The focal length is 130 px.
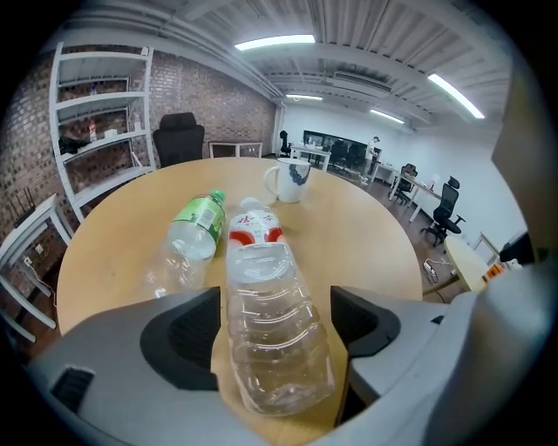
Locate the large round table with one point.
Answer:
(367, 234)

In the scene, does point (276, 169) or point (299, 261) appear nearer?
point (299, 261)

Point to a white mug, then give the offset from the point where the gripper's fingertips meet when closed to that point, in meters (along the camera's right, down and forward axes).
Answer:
[287, 181], offset (0.011, -0.138, 0.160)

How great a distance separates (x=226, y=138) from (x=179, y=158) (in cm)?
240.7

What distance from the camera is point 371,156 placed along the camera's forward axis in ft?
13.54

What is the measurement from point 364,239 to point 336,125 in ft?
20.16

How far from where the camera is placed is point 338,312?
2.81 inches

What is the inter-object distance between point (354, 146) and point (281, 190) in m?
5.45

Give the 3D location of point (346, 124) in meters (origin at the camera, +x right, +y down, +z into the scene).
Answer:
(2.730, -3.907, 4.212)

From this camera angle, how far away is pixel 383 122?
356.0 centimetres

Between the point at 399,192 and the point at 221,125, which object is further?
the point at 399,192

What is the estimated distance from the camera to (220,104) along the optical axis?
89.02 inches

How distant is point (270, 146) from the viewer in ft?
18.49

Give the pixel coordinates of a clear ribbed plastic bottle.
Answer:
[261,280]

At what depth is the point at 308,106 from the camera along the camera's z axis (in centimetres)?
434.2

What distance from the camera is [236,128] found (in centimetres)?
311.7

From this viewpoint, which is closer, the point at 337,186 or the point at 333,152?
the point at 337,186

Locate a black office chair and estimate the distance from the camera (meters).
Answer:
[179,138], 0.959 meters

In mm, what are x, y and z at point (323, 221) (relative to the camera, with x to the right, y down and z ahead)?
(93, 0, 264)

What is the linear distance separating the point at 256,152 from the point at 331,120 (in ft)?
10.96

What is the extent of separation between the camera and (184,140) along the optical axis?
100.4cm
